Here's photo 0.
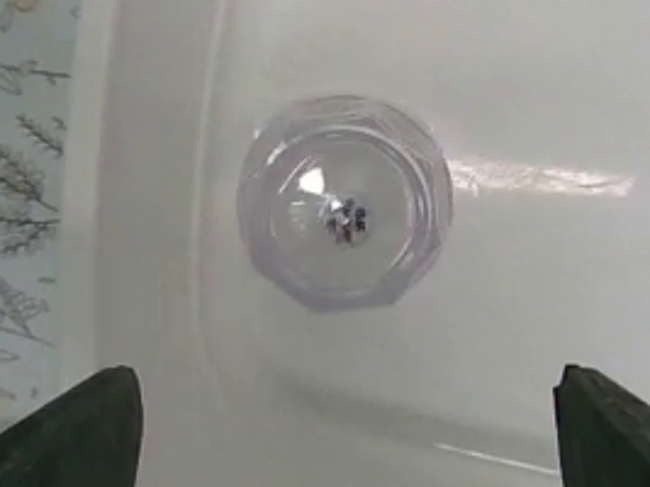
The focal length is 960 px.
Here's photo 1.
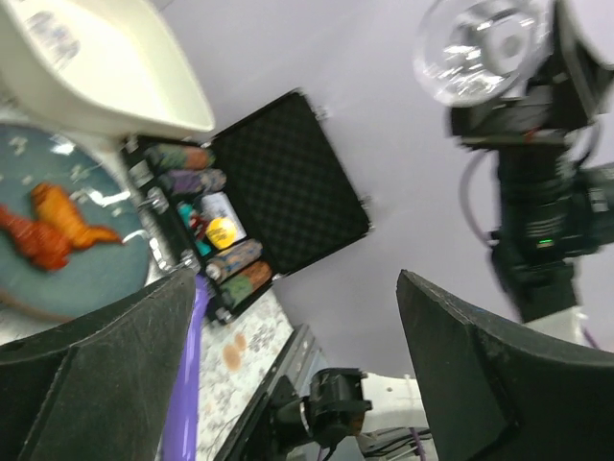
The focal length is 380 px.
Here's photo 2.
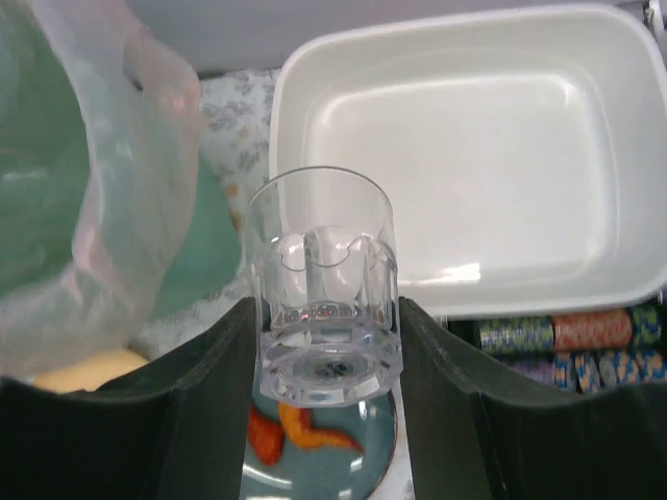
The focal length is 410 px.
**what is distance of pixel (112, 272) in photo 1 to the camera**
I'd estimate 15.9 inches.

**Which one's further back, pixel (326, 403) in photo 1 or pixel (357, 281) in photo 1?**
The more distant is pixel (357, 281) in photo 1.

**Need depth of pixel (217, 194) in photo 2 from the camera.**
Depth: 17.1 inches.

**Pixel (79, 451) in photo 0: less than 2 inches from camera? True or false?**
false

